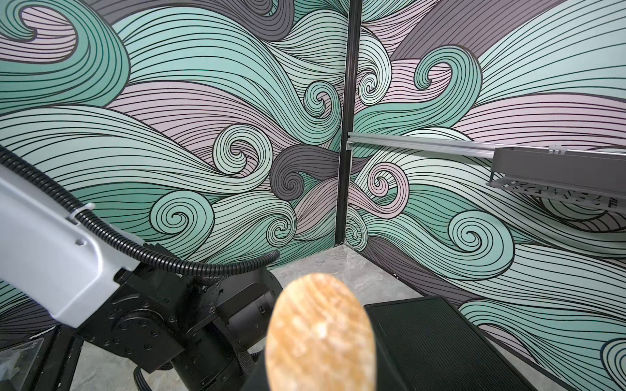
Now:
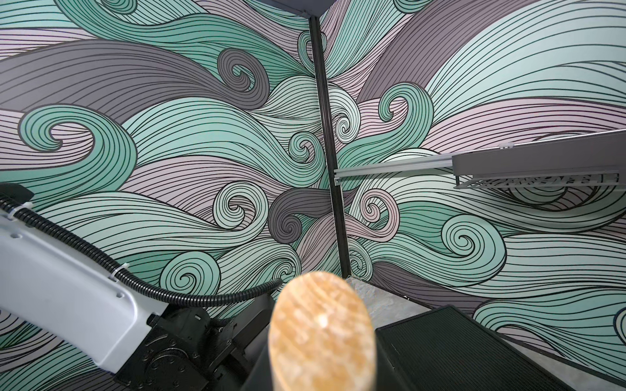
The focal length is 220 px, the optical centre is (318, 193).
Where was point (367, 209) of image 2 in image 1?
[375, 181]
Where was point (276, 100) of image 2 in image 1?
[299, 36]
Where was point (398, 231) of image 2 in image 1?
[403, 211]
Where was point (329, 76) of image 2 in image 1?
[364, 19]
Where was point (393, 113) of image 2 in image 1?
[431, 82]
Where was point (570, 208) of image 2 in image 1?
[602, 231]
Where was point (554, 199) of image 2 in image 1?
[588, 218]
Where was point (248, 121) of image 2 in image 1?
[264, 54]
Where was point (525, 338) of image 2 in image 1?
[505, 339]
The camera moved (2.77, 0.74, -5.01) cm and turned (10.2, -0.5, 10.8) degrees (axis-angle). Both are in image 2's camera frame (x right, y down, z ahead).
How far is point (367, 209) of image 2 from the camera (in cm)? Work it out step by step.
Match in image 1: (375, 181)
Lens distortion: small
Without the rotation = (375, 181) rotated by (-10.2, 0.5, -10.8) degrees = (378, 209)
Parallax in x = 378 - 367 = 11 px
Pixels from centre = 378 - 318 = 60 px
Depth = (focal length * move right - pixels from centre * move ahead) / parallax = (220 * 2.77 - 60 * (-5.01)) / 11 = (609.4 - (-300.6)) / 11 = 910 / 11 = 82.7 cm
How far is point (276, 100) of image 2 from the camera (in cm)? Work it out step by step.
Match in image 1: (299, 36)
Lens distortion: small, but non-square pixels can throw off triangulation
Depth ≈ 76.3 cm
